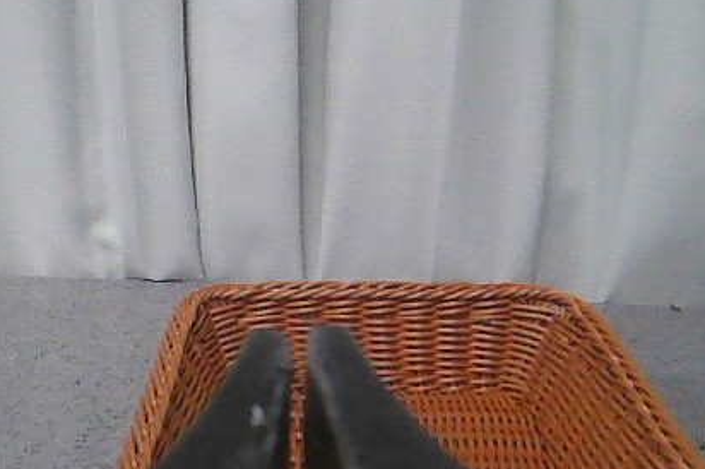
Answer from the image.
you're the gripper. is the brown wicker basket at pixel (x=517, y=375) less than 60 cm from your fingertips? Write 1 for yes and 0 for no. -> 1
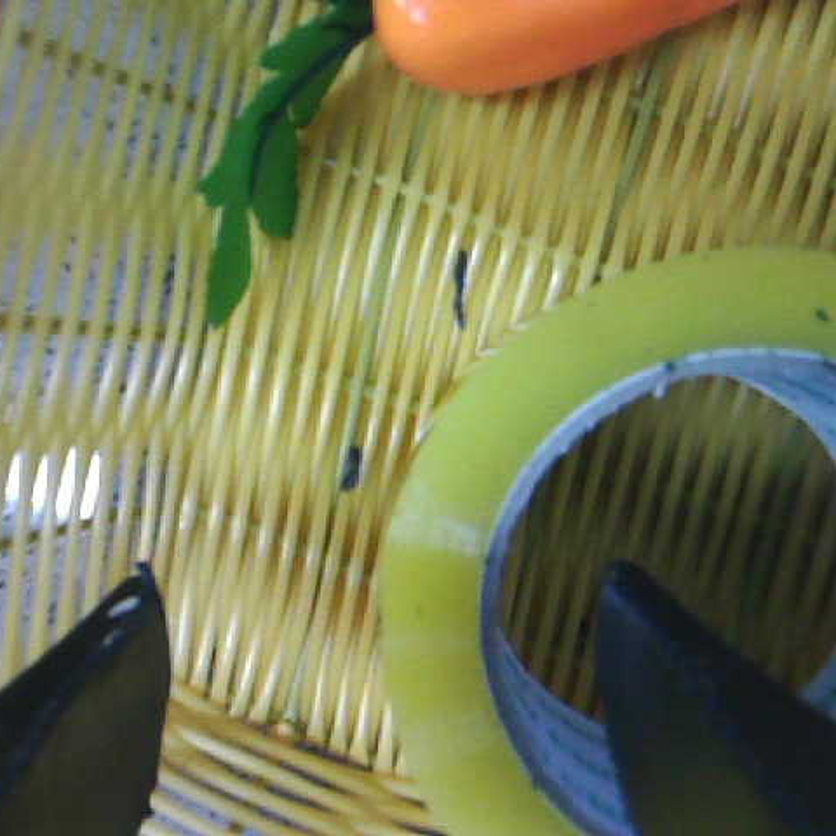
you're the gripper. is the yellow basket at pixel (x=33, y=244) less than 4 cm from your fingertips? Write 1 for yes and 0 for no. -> 0
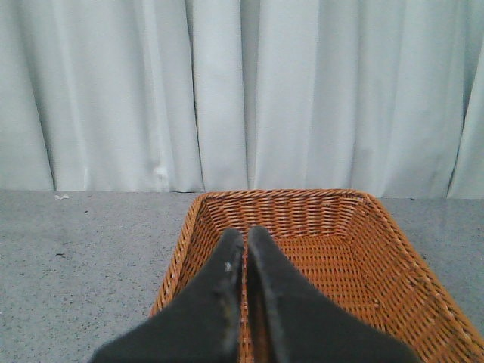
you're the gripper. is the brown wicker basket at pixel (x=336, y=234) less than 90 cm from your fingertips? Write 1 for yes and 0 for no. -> 1
